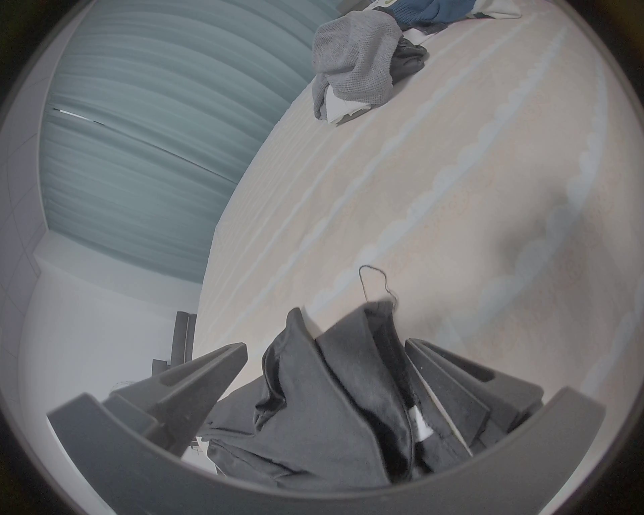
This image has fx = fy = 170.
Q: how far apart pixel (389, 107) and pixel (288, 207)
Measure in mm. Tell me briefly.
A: Straight-line distance, pixel (389, 107) to pixel (288, 207): 213 mm.
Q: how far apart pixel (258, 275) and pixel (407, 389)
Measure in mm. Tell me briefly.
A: Straight-line distance, pixel (258, 275) to pixel (407, 389): 273 mm.
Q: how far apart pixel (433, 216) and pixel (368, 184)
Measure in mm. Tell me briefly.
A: Straight-line distance, pixel (433, 216) to pixel (368, 184): 77 mm.
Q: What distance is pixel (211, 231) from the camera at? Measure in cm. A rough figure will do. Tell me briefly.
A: The depth of pixel (211, 231) is 165 cm.
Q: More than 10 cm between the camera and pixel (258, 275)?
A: Yep
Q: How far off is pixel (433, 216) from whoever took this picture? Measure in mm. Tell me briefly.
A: Relative to the camera, pixel (433, 216) sits at a depth of 106 mm.
